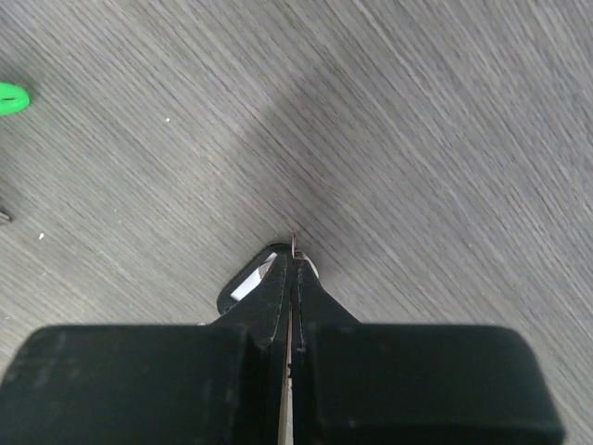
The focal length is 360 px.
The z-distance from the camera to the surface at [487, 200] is 154 mm.
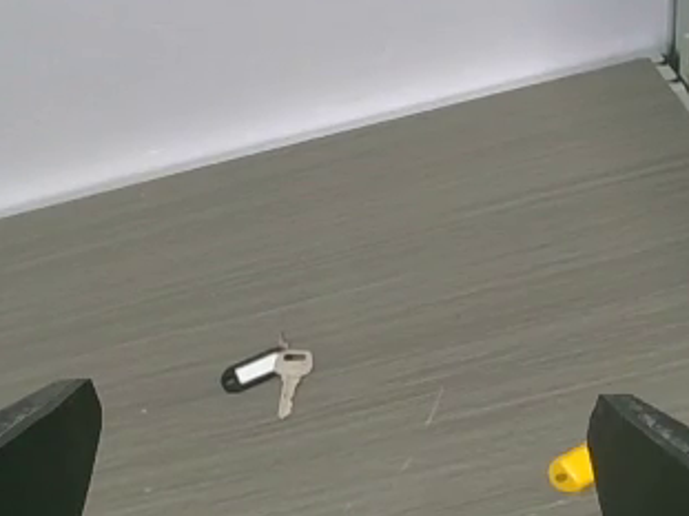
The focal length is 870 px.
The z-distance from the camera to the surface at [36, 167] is 778 mm.
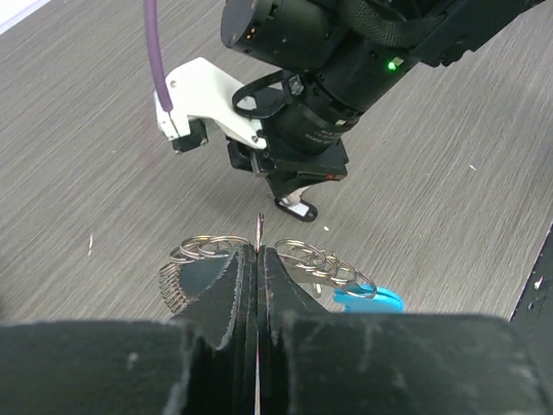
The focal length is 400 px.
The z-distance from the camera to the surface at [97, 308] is 369 mm.
